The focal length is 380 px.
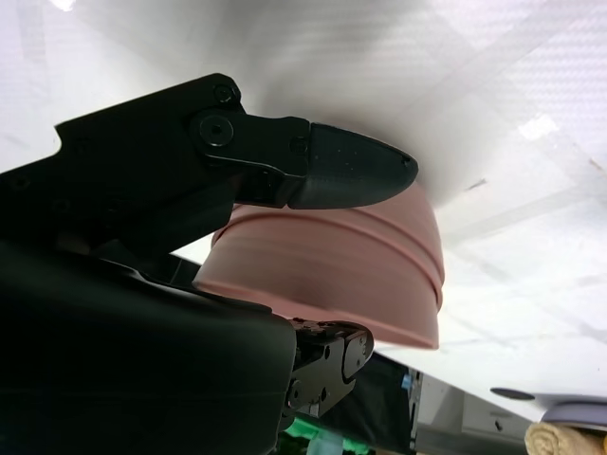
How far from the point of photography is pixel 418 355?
0.549 metres

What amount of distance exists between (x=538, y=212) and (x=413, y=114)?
0.335 feet

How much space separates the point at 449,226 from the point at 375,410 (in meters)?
0.789

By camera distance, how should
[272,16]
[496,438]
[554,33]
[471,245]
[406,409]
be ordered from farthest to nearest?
1. [496,438]
2. [406,409]
3. [471,245]
4. [272,16]
5. [554,33]

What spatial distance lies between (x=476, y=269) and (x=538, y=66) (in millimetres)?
182

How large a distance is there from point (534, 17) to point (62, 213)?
0.158 m

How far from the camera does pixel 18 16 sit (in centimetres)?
19.3

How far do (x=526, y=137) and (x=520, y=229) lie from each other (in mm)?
81

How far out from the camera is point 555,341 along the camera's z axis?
371mm

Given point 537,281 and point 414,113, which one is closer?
point 414,113

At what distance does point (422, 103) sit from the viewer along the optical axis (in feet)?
0.571

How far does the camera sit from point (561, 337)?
36.1 cm

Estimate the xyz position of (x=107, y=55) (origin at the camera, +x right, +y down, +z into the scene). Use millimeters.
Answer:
(-108, -95, 200)

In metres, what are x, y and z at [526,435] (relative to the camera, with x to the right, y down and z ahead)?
(0.295, 0.275, 0.494)

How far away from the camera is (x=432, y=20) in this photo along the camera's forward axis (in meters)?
0.140

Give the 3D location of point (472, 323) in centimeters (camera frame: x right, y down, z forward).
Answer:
(17.5, 9.9, 39.1)

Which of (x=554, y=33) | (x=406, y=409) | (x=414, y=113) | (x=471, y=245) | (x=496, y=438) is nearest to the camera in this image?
(x=554, y=33)

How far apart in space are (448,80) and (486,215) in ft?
0.343

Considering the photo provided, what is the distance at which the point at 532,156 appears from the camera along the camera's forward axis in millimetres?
183

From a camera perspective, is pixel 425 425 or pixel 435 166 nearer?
pixel 435 166

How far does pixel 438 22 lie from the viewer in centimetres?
14.0

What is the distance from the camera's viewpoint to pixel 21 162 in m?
0.346
